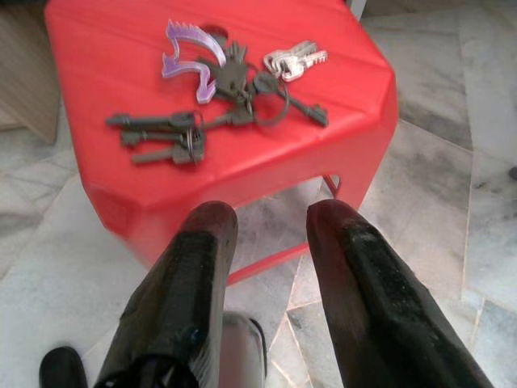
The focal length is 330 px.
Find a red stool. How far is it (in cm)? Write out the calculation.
Position in the image: (110, 44)
Opposite edges: (72, 138), (390, 68)
Size in the image = √((390 - 72)² + (138 - 68)²) = 326 px
Actual size ≈ 26.3 cm
Distance from the camera = focal length × actual size / size in the image = 330 × 26.3 / 326 = 26.6 cm
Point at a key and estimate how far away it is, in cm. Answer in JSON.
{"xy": [293, 65], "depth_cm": 25.9}
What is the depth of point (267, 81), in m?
0.240
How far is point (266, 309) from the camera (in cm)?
60.8
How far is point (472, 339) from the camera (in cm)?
59.2
